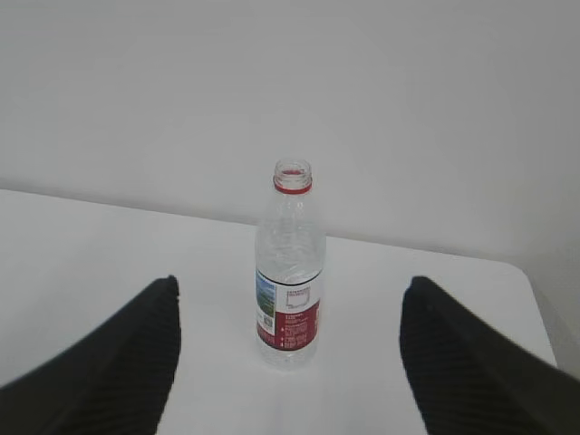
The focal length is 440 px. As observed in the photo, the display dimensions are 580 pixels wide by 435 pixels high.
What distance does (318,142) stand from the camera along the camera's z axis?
0.569 m

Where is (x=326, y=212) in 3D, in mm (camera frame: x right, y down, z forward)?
(49, 16, 632)

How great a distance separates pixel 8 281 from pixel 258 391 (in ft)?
1.128

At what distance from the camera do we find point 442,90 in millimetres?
498

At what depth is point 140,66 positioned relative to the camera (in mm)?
554

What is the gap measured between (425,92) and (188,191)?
35.9 cm

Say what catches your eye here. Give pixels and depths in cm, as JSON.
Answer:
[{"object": "bottle", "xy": [290, 266], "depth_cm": 37.8}]

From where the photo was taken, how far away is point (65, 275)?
56.0cm

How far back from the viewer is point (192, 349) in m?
0.476

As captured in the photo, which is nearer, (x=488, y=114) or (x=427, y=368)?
(x=427, y=368)

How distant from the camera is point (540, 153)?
20.45 inches

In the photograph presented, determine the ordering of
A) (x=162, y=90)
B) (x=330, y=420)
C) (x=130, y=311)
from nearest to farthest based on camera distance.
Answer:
(x=130, y=311) < (x=330, y=420) < (x=162, y=90)

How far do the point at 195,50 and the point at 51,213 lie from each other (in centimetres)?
33.9

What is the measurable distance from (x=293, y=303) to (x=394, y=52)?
0.289 meters

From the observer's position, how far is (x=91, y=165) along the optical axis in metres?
0.668

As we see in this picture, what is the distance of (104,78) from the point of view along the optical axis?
0.574 metres

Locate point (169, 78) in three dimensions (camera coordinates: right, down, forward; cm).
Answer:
(-15.2, -15.3, 55.6)

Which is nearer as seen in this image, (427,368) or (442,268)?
(427,368)
